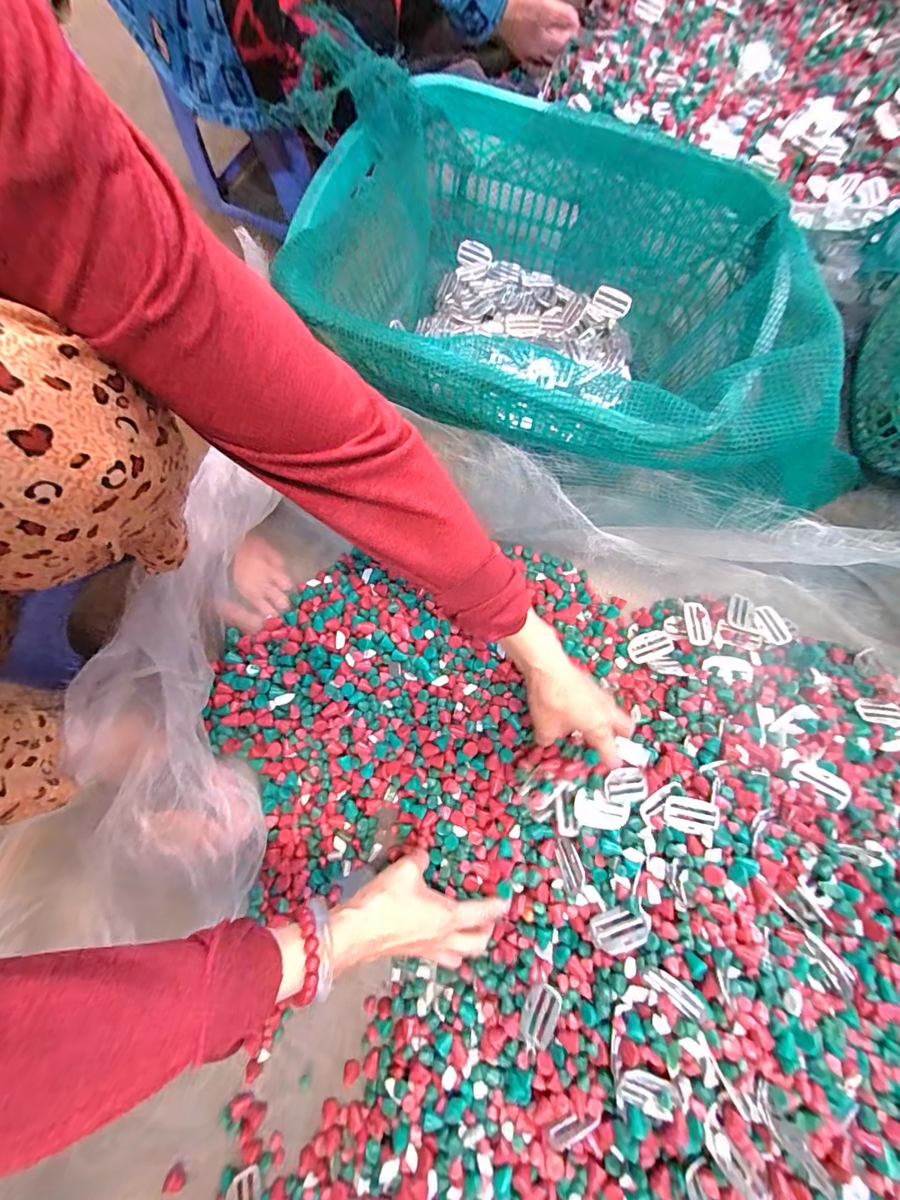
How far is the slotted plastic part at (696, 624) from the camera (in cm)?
46.5
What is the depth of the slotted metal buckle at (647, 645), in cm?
46.4
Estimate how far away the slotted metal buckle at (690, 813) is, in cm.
37.4
